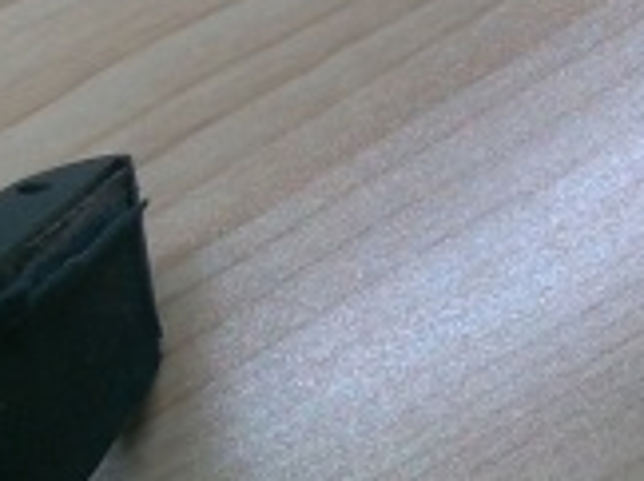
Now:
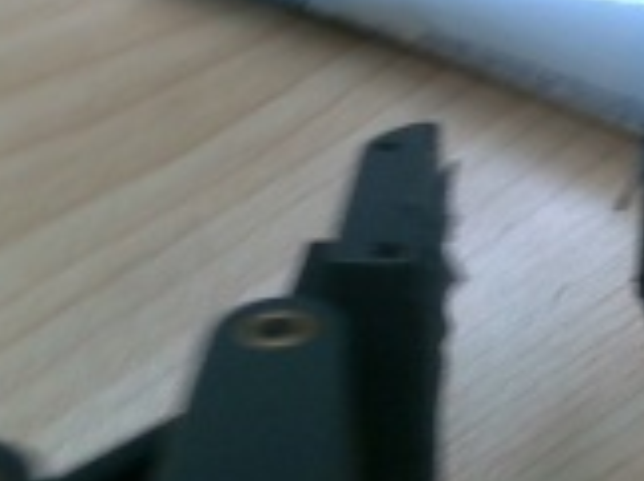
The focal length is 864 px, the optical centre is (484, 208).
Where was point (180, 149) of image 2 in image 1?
out of view
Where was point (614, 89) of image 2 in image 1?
out of view
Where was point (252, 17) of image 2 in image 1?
out of view
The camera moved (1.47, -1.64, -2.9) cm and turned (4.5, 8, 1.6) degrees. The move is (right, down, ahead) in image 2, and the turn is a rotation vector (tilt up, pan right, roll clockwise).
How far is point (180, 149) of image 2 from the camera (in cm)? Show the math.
In image 1: out of view, so can't triangulate
Depth by eye ≈ 15.1 cm
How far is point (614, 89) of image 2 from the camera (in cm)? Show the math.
In image 1: out of view, so can't triangulate
Depth by eye ≈ 15.0 cm
